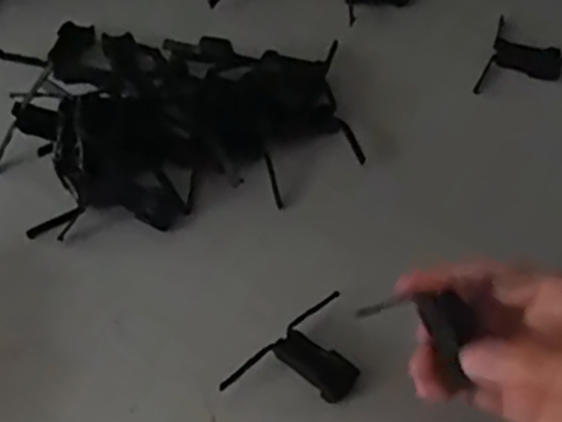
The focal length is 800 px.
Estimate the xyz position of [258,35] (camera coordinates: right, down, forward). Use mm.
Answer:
(-16, -124, 583)

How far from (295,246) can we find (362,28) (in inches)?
7.87

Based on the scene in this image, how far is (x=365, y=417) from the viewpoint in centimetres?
39.5

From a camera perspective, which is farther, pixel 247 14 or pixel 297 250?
pixel 247 14

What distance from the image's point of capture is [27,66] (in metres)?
0.554

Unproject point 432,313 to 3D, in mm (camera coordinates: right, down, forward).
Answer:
(63, 43, 329)

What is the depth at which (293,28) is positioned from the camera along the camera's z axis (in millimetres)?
590

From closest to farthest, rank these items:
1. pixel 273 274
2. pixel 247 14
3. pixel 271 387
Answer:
pixel 271 387
pixel 273 274
pixel 247 14

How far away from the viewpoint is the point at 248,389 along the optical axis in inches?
16.22

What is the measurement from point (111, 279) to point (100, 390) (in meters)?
0.069

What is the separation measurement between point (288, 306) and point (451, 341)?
0.138 meters

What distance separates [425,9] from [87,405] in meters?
0.392

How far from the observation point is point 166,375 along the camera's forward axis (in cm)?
41.6

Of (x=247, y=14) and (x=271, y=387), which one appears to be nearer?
(x=271, y=387)

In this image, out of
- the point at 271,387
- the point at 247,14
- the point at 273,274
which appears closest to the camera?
the point at 271,387

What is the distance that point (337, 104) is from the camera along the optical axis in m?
0.539

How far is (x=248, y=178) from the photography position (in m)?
0.492

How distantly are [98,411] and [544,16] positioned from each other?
0.429 meters

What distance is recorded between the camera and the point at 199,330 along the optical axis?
43.6cm

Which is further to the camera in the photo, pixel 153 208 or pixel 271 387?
pixel 153 208

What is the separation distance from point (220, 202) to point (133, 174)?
0.054 metres

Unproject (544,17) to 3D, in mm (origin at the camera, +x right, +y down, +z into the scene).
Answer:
(195, -141, 604)

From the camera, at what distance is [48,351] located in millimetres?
423
